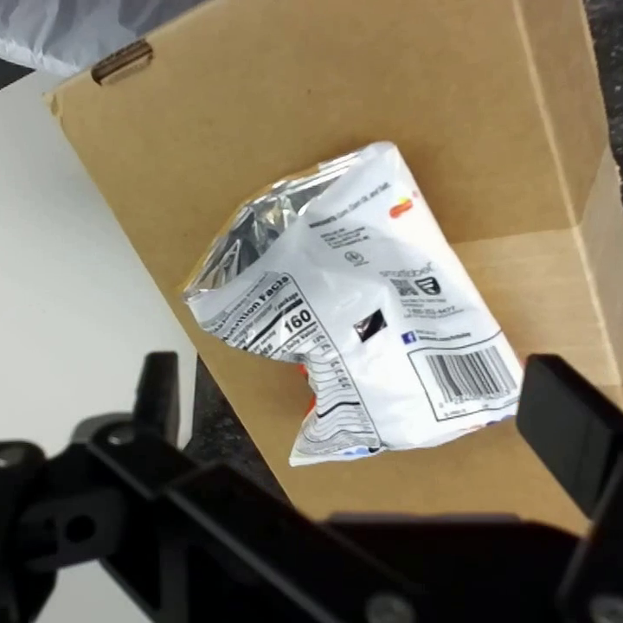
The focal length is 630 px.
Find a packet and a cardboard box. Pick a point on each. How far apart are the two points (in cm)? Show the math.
Packet: at (330, 288), depth: about 26.4 cm
Cardboard box: at (269, 83), depth: about 24.8 cm
Offset in the image plane: about 8.4 cm
Depth offset = 26.4 - 24.8 = 1.6 cm
Straight-line distance = sqrt(offset in the image plane^2 + depth offset^2) = sqrt(8.4^2 + 1.6^2) = 8.6 cm
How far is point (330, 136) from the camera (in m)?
0.25
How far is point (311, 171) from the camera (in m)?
0.25
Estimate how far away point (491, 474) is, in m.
0.32
